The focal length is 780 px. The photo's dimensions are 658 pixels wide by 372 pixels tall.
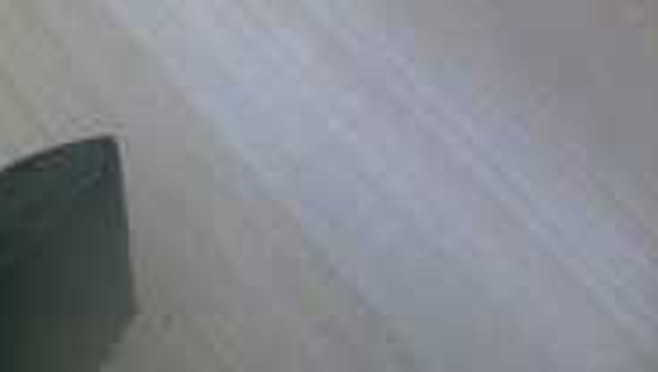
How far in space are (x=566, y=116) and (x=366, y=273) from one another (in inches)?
1.77

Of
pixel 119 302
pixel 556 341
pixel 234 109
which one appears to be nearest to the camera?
pixel 119 302

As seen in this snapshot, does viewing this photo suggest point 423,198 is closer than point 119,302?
No

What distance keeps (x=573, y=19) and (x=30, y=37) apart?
4.07 inches

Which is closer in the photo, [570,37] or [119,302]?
[119,302]

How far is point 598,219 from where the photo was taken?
0.13 metres

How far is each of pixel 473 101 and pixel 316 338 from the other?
49 millimetres

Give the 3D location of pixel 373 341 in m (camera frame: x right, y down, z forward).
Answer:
(0.008, 0.025, 0.127)

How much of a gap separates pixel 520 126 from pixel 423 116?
1.7cm

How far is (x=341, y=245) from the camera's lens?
0.13 metres

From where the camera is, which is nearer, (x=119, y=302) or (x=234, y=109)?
(x=119, y=302)

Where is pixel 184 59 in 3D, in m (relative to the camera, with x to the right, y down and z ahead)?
(-0.027, -0.024, 0.148)

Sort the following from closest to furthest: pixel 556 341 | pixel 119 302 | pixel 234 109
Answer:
pixel 119 302 < pixel 556 341 < pixel 234 109

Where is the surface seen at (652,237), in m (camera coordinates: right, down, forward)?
(0.054, 0.009, 0.126)

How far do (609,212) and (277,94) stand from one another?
62 millimetres

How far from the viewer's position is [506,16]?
5.61 inches

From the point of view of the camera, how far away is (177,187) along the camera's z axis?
14.0 cm

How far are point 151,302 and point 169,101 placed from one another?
0.118 feet

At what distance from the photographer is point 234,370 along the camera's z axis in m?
0.13

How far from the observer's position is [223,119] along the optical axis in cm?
14.3

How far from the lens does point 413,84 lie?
0.14m

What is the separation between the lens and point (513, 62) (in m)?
0.14

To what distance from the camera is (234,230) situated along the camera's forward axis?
0.446 ft
